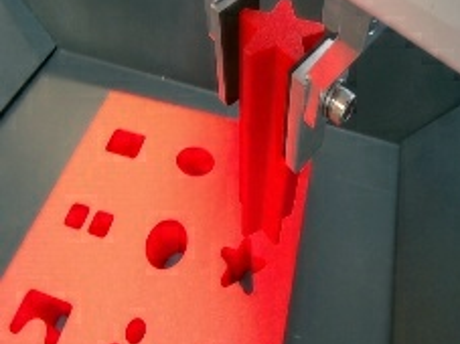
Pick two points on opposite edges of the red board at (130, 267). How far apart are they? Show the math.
True size ~ 23.0 cm
Endpoints: (18, 250), (288, 293)
Size in pixels = sqrt((288 - 18)**2 + (293 - 250)**2) = 273 px
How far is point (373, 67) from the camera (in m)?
0.34
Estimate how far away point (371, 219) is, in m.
0.33
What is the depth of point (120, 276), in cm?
25.6
